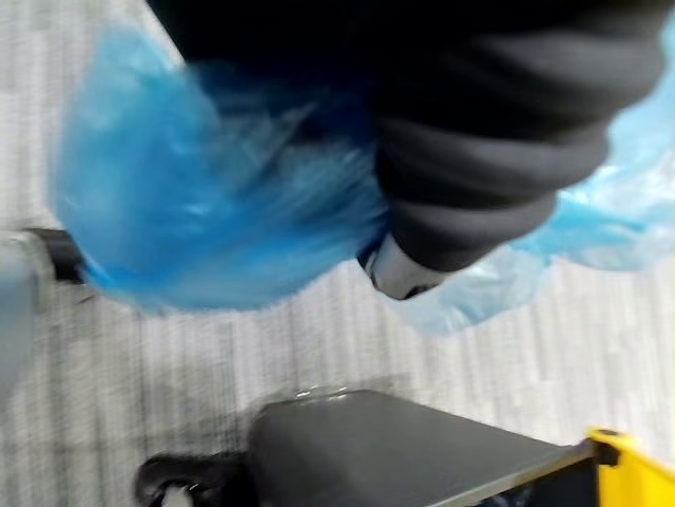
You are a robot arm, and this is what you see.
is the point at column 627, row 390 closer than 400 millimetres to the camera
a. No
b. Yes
a
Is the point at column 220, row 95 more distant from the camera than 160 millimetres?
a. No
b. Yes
a
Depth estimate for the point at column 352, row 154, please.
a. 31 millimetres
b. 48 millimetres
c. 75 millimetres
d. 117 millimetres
c
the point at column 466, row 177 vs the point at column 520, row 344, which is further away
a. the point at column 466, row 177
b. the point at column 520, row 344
b
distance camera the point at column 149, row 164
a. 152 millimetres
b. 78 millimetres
b
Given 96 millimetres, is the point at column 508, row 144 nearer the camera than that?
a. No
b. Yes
b
